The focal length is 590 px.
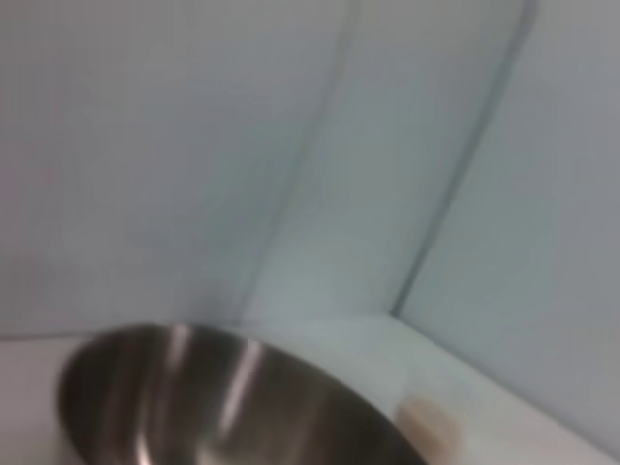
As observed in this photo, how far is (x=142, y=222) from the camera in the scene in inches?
20.23

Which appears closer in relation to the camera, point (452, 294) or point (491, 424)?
point (491, 424)

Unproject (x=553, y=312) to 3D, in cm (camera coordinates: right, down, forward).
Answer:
(37.0, 11.5, 88.0)

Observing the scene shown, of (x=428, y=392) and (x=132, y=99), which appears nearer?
(x=132, y=99)

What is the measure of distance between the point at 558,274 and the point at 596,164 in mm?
168

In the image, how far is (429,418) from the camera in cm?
52.5

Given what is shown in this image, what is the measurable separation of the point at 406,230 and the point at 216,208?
0.433 metres

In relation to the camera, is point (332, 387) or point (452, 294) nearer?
point (332, 387)

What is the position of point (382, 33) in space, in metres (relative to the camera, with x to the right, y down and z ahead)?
(0.087, -0.224, 0.659)

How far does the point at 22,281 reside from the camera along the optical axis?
45.2 centimetres

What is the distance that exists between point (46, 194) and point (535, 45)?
0.766 meters

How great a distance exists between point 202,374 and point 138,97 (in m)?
0.216

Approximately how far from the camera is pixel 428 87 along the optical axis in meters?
0.790

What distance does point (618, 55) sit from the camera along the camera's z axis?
84.5 centimetres

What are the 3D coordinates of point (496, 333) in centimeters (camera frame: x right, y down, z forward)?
(30.0, 15.4, 92.4)

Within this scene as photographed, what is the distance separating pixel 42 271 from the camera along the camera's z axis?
0.461 metres

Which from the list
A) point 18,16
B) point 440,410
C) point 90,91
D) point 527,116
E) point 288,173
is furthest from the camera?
point 527,116

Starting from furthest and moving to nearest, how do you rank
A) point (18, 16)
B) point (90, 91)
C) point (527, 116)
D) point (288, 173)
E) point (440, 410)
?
point (527, 116) → point (288, 173) → point (440, 410) → point (90, 91) → point (18, 16)

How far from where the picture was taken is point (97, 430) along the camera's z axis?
350 mm

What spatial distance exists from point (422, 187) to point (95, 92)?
58.4 cm

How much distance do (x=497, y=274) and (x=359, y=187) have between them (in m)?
0.307

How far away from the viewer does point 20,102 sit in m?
0.393

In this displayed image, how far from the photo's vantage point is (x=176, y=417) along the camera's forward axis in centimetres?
40.0
